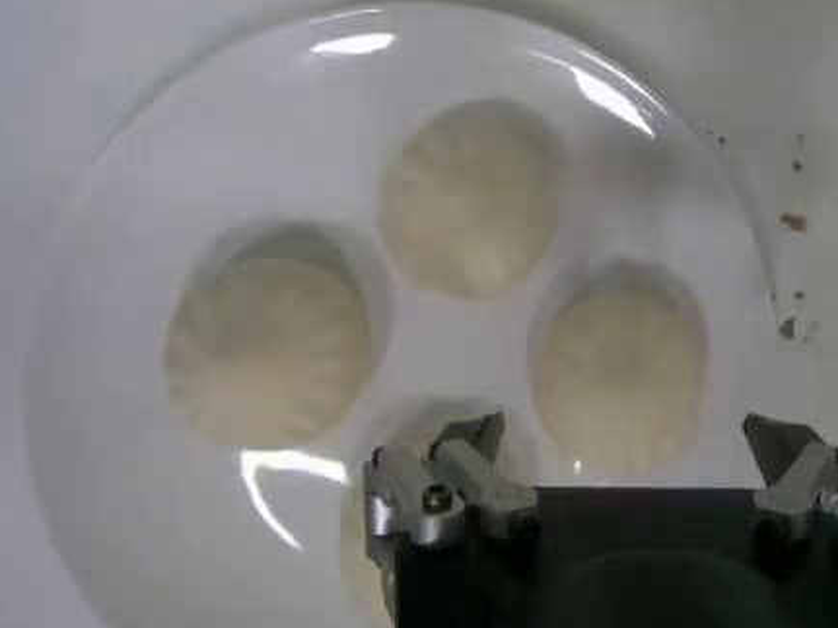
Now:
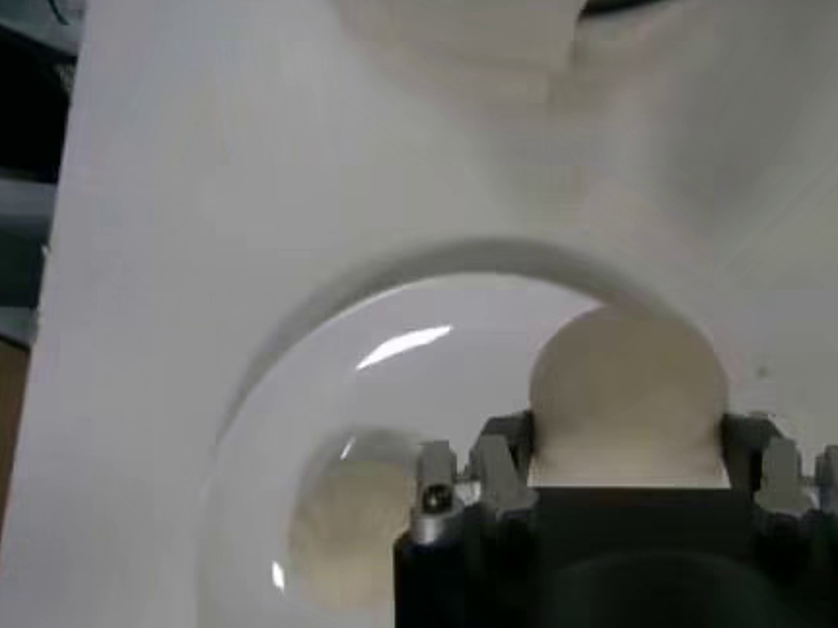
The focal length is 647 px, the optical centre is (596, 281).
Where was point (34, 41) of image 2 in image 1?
out of view
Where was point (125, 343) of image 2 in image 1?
out of view
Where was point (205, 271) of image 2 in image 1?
[30, 4]
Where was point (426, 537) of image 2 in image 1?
on the gripper
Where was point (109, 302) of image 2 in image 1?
out of view
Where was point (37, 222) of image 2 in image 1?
out of view
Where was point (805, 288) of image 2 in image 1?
out of view
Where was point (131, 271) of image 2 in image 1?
out of view
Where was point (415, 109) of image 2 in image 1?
out of view
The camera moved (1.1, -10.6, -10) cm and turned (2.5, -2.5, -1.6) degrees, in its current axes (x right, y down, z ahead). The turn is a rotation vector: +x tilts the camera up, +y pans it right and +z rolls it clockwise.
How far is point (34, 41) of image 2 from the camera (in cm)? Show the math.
In image 1: out of view, so can't triangulate
Depth: about 79.6 cm
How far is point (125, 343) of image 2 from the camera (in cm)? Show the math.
In image 1: out of view, so can't triangulate
Depth: about 37.8 cm
